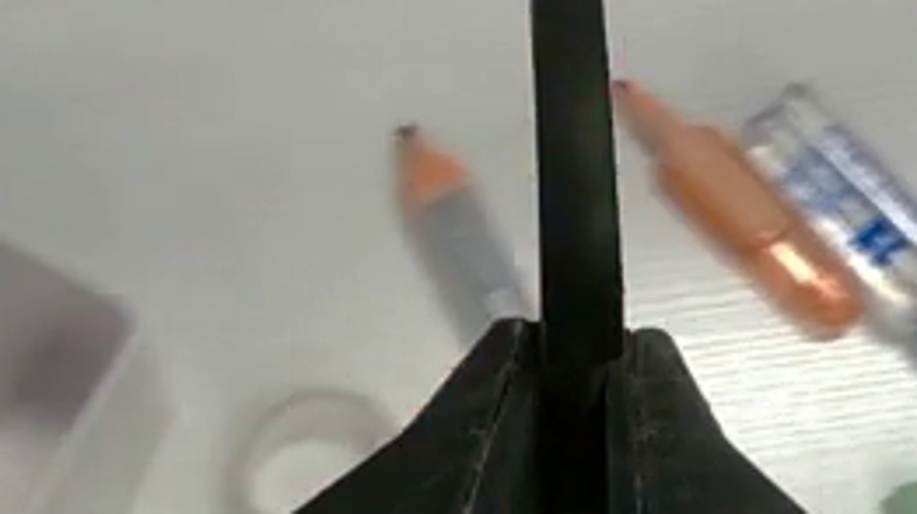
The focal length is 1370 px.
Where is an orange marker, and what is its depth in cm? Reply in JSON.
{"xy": [740, 218], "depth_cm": 46.5}
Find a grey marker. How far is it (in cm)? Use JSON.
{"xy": [456, 232], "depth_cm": 45.2}
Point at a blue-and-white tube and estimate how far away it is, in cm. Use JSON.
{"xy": [901, 246], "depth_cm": 45.2}
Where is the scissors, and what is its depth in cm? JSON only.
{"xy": [575, 141], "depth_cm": 13.9}
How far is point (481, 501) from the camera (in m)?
0.09
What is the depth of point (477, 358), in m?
0.13
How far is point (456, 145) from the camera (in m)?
0.47
